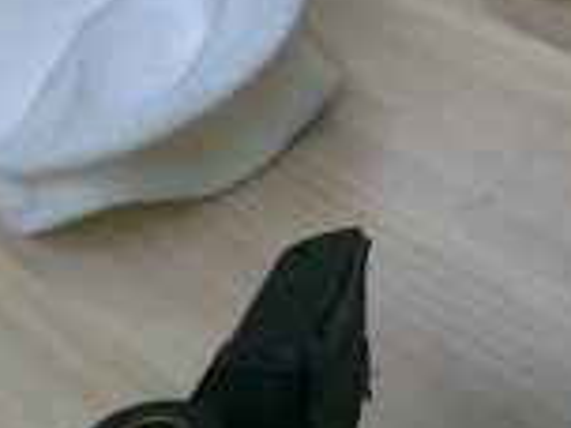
The surface at column 516, row 110 lies at roughly 0.149 meters from the camera.
The surface at column 509, row 354 lies at roughly 0.124 meters from the camera.
The surface at column 1, row 343 is at a depth of 0.150 meters.
In this image, the depth of the surface at column 422, row 268 is roughly 0.136 meters.
